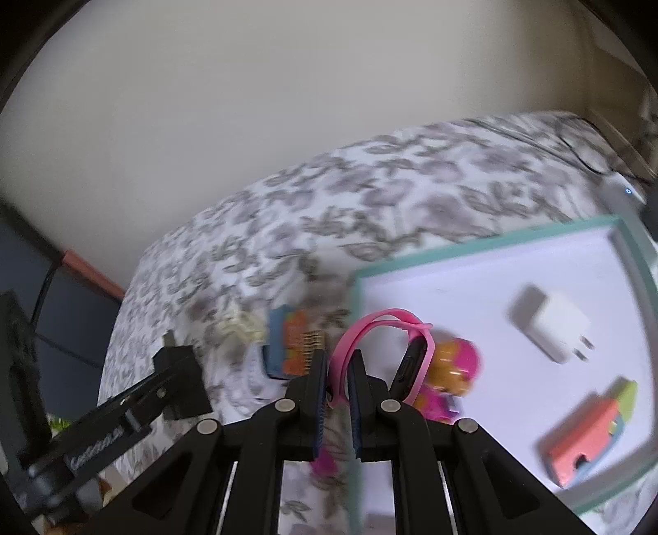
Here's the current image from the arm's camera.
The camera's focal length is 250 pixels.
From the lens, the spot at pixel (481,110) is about 290 mm away.
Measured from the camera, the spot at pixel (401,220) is 264 mm away.
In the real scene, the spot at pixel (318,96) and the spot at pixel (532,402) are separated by 483 mm, point to point.
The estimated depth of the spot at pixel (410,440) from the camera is 61 mm.
